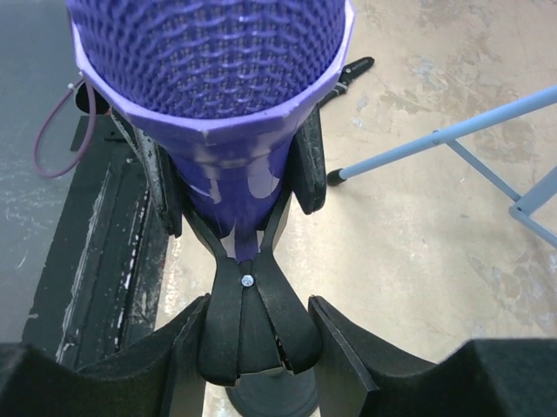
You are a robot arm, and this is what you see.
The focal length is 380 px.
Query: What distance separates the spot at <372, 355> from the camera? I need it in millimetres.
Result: 81 mm
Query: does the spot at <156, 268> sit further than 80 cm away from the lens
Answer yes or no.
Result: No
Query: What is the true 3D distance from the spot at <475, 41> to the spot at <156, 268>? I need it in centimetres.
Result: 60.3 cm
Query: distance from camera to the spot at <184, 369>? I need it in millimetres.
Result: 85 mm
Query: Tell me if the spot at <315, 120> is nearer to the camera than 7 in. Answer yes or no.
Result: Yes
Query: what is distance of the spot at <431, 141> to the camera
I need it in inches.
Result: 14.8 in
